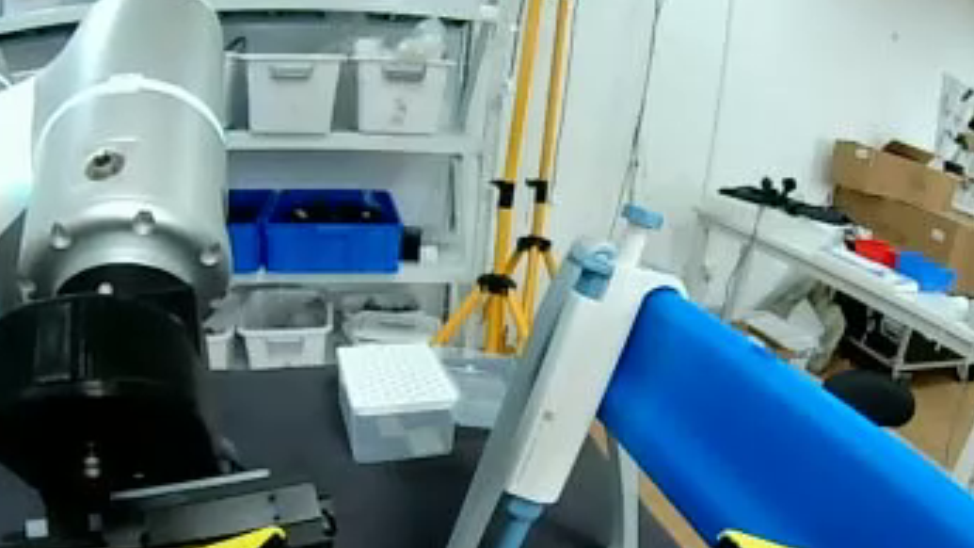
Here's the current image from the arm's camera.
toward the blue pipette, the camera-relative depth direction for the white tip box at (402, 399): closer
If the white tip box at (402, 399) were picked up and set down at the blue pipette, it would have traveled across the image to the right.
